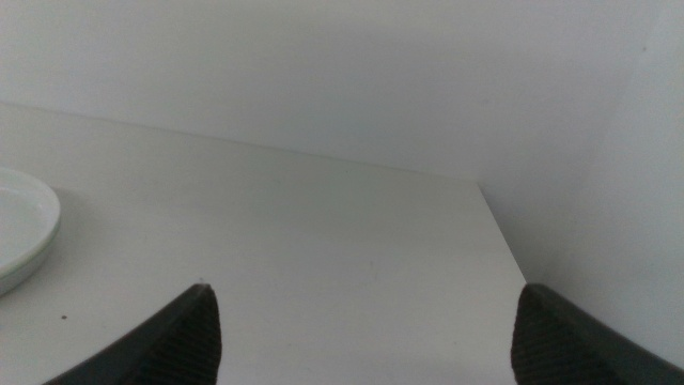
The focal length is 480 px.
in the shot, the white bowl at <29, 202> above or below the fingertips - Above.
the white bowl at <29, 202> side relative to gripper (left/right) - Left.
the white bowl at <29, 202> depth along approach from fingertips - 30.2 cm.
